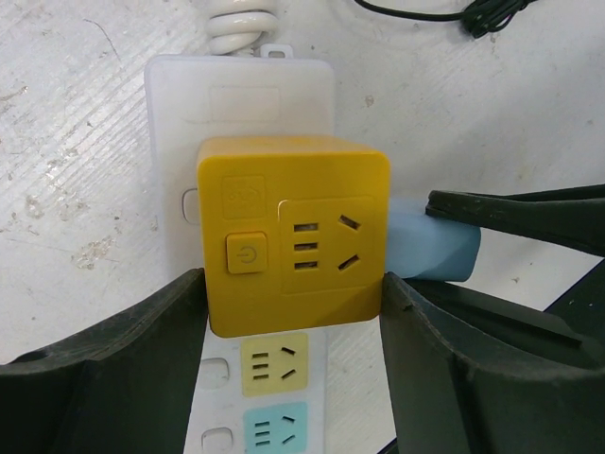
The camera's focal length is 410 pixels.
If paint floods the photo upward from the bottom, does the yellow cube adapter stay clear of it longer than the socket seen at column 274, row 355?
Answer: yes
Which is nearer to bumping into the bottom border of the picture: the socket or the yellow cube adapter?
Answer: the socket
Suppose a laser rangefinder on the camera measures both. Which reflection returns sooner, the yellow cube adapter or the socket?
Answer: the yellow cube adapter
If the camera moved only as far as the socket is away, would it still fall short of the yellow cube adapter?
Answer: no
